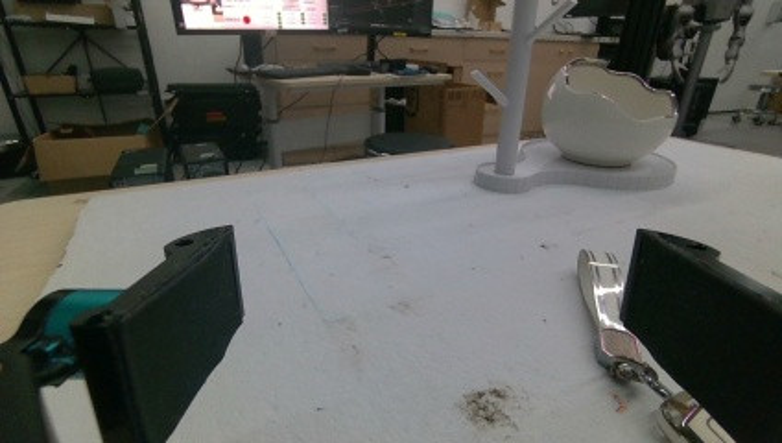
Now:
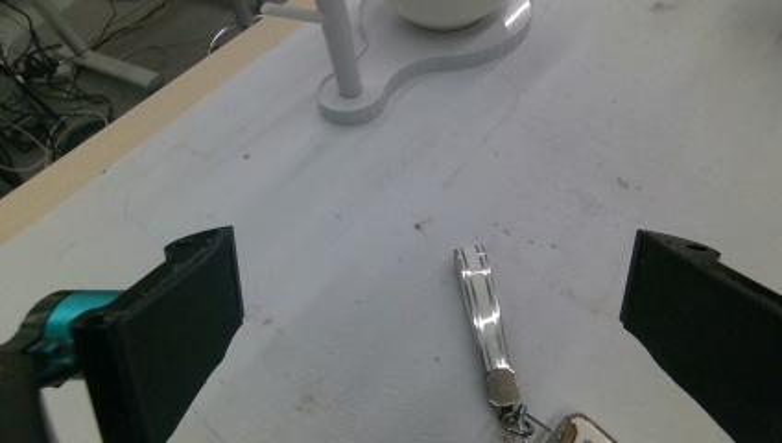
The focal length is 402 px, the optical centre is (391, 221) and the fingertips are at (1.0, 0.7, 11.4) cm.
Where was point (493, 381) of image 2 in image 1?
[607, 337]
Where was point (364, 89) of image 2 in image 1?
[515, 173]
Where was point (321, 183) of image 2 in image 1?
[462, 209]
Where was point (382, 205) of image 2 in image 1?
[513, 230]
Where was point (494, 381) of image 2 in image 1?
[609, 338]
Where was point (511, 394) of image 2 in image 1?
[630, 350]
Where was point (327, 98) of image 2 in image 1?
[483, 170]
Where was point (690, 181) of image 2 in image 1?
out of view
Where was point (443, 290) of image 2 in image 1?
[561, 284]
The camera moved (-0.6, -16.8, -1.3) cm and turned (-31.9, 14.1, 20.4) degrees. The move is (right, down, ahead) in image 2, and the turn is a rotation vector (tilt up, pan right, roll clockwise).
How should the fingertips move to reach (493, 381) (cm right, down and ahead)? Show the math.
Match in image 1: (607, 337)
Lens distortion: small
Corrected for the turn = (607, 337) rotated by (31.9, -14.1, -20.4) degrees = (484, 48)
Parallax in y = 48 - 381 = -333 px
Pixels from centre = 48 - 221 = -173 px
Depth = (focal length * move down - pixels from centre * move ahead) / parallax = (402 * (-16.8) - (-173) * (-1.3)) / (-333) = (-6753.6 - 224.9) / (-333) = -6978.5 / (-333) = 21.0 cm
Right of the camera = (x - centre x) * depth / focal length = (493 - 391) * 21.0 / 402 = 5.3 cm
Down from the camera = (y - centre y) * depth / focal length = (381 - 221) * 21.0 / 402 = 8.4 cm
Offset = (right, down, depth) - fingertips = (5.3, 8.4, 21.0) - (1.0, 0.7, 11.4) = (4.3, 7.7, 9.6) cm
Between the fingers? no
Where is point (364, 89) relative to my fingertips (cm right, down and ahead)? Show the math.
Match in image 1: (515, 173)
Lens distortion: small
Corrected for the turn = (515, 173) rotated by (31.9, -14.1, -20.4) degrees = (355, -125)
Parallax in y = -125 - 89 = -214 px
Pixels from centre = -125 - 221 = -346 px
Depth = (focal length * move down - pixels from centre * move ahead) / parallax = (402 * (-16.8) - (-346) * (-1.3)) / (-214) = (-6753.6 - 449.8) / (-214) = -7203.4 / (-214) = 33.7 cm
Right of the camera = (x - centre x) * depth / focal length = (364 - 391) * 33.7 / 402 = -2.3 cm
Down from the camera = (y - centre y) * depth / focal length = (89 - 221) * 33.7 / 402 = -11.1 cm
Offset = (right, down, depth) - fingertips = (-2.3, -11.1, 33.7) - (1.0, 0.7, 11.4) = (-3.3, -11.8, 22.3) cm
Between the fingers? no
